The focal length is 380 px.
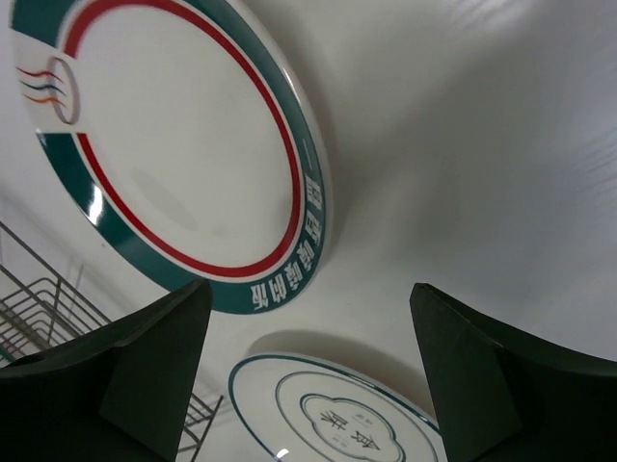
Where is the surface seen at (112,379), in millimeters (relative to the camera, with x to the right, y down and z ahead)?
(-42, 30, 77)

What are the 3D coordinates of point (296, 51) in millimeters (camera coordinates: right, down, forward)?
(-8, -74, 151)

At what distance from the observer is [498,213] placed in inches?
5.88

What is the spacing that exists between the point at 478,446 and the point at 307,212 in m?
0.119

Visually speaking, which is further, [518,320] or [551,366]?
[518,320]

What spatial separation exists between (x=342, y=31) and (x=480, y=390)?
0.413ft

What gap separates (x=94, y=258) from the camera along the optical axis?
0.343 meters

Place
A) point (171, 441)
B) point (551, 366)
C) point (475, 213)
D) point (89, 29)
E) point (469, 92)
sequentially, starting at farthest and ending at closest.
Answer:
point (89, 29), point (475, 213), point (469, 92), point (171, 441), point (551, 366)

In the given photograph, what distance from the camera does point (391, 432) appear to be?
269 mm

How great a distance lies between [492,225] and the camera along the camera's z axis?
0.153 meters

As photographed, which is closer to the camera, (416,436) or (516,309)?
(516,309)

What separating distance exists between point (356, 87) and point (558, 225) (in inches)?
3.67

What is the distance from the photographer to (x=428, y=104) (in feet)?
0.457

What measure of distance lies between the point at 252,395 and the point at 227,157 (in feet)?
0.720

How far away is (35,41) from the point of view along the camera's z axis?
19.7 centimetres

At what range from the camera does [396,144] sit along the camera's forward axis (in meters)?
0.153

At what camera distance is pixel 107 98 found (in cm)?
21.7

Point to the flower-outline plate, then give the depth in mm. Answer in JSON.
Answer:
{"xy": [338, 414], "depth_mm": 290}
